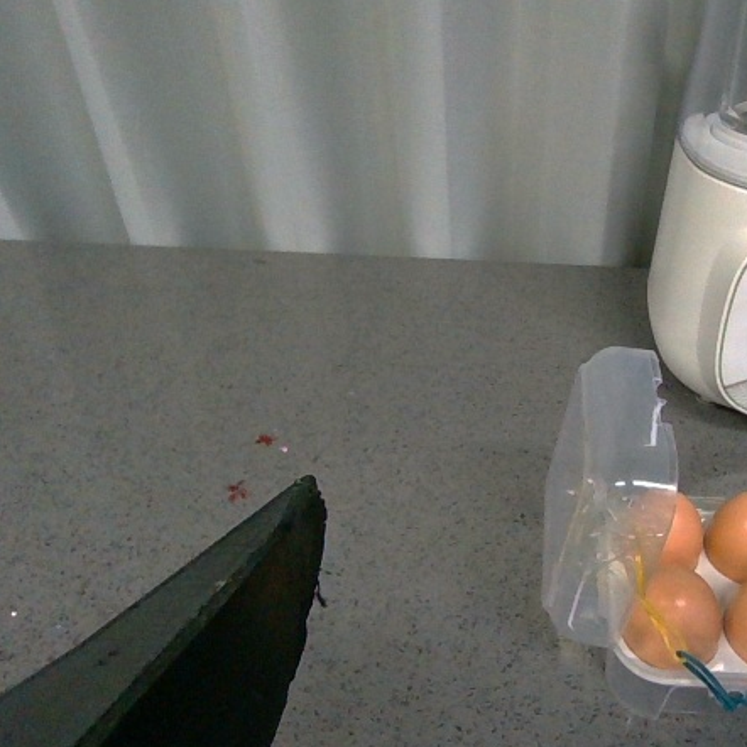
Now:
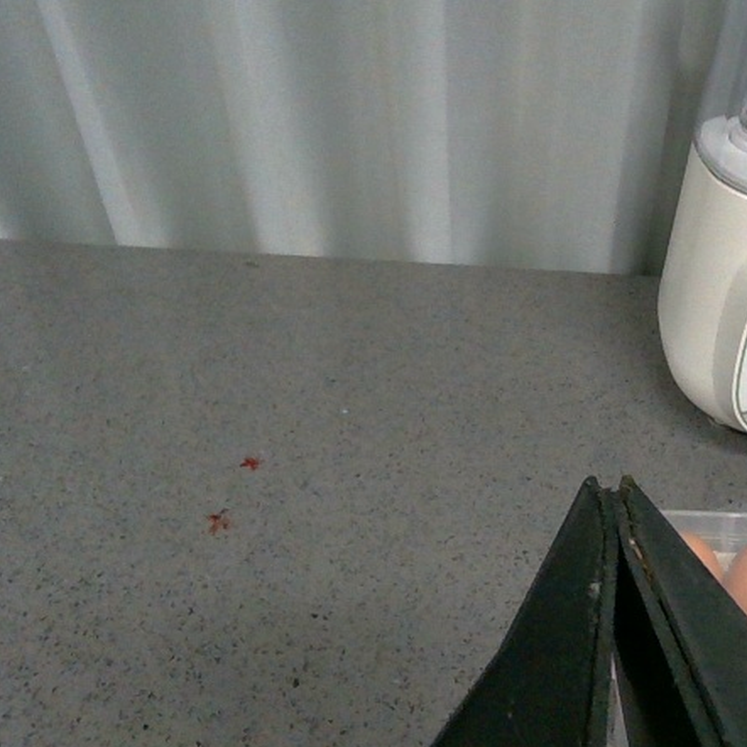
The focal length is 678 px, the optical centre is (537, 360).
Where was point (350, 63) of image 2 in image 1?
[353, 67]
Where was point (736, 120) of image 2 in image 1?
[716, 115]
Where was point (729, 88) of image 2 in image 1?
[709, 86]
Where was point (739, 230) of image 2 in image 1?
[719, 215]
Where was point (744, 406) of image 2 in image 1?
[727, 380]
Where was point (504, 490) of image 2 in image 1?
[503, 462]
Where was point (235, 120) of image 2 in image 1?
[244, 123]
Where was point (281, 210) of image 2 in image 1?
[287, 208]
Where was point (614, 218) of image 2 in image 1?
[605, 212]
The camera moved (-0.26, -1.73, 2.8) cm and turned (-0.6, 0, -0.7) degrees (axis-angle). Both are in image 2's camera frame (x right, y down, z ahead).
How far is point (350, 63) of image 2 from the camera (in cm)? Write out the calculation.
Same point in image 1: (353, 67)
Lens distortion: small
Corrected for the turn = (353, 67) rotated by (0.6, 0, 0.7) degrees = (356, 56)
Parallax in y = 56 − 63 = -7 px, too small to triangulate
Depth ≈ 57.4 cm
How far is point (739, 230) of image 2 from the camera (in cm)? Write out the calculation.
Same point in image 1: (719, 215)
Lens distortion: small
Corrected for the turn = (719, 215) rotated by (0.6, 0, 0.7) degrees = (721, 210)
Parallax in y = 210 − 230 = -20 px
Pixels from centre = 210 − 360 = -150 px
Depth = (focal length × move down − pixels from centre × move ahead) / parallax = (678 × (-1.73) − (-150) × 2.8) / (-20) = (-1172.94 − (-420)) / (-20) = -752.94 / (-20) = 37.6 cm
